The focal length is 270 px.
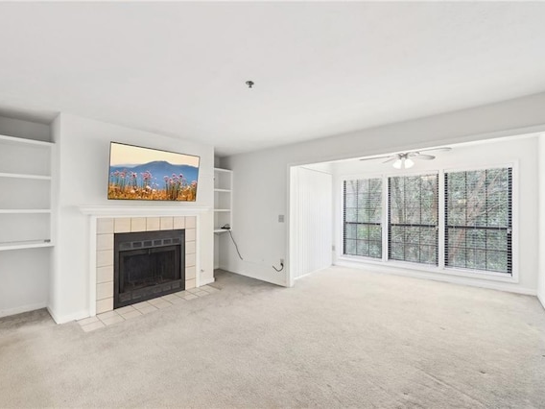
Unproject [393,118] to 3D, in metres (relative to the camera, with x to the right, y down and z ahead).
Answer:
(1.46, -1.04, 3.31)

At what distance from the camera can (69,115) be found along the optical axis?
312cm

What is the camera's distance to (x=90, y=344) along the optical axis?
8.45 feet

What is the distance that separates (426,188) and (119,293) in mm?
5476

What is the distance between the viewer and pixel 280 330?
2944 mm

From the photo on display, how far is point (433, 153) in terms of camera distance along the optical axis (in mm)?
4923

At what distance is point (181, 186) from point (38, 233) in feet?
6.19

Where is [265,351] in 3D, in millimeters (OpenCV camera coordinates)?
(-70, 1368, 2503)

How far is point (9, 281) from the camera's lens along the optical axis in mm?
3214

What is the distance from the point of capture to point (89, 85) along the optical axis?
93.9 inches

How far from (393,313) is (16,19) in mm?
4329

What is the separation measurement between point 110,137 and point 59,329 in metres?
2.35

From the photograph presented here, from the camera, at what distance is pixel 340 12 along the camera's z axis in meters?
1.50

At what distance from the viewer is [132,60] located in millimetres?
1951

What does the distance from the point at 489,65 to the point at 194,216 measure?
12.9ft

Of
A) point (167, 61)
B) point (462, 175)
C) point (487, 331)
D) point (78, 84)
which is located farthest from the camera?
point (462, 175)

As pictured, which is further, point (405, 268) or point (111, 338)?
point (405, 268)

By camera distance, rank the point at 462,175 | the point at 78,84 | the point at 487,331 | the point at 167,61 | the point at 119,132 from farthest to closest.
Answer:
the point at 462,175 > the point at 119,132 > the point at 487,331 > the point at 78,84 > the point at 167,61

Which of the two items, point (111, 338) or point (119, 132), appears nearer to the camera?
point (111, 338)

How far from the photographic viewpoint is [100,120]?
3370 mm

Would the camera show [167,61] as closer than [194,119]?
Yes

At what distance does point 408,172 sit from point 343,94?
341cm

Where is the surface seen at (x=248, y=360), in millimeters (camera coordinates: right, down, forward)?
(-209, 1367, 2358)
